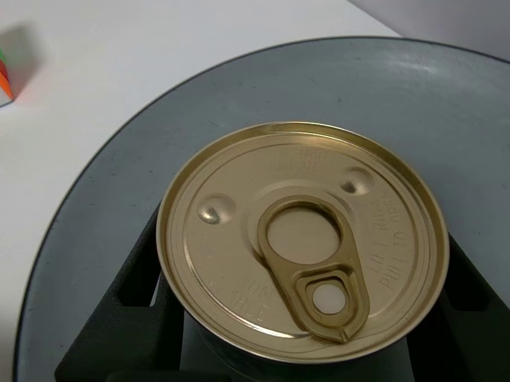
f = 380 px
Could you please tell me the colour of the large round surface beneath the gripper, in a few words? Dull blue-grey
I need the width of the can near (302, 238). Answer in cm. I'd put it at 7.1 cm.
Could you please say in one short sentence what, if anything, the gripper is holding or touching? The gripper's black jaws are on either side of a can and appear to be holding it.
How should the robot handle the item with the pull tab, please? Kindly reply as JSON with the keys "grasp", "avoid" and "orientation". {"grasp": "hold it by opposite sides with a firm but gentle grip", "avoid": "catching or lifting the pull tab, or squeezing hard enough to dent the sides", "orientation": "keep it upright with the tab on top"}
